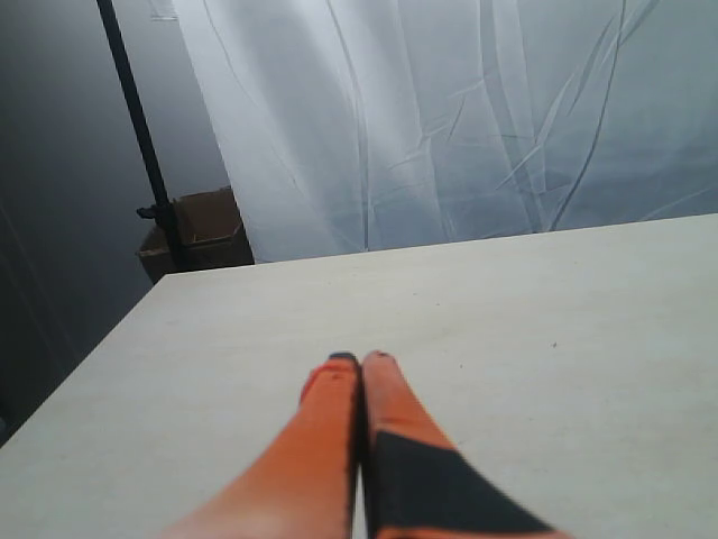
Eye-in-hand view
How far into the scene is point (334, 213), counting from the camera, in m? 0.824 m
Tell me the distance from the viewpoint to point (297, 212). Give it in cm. 82.9 cm
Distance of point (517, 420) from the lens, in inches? 16.0 in
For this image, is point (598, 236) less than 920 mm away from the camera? yes
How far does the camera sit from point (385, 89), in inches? 29.3 in
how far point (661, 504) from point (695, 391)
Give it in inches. 4.3 in
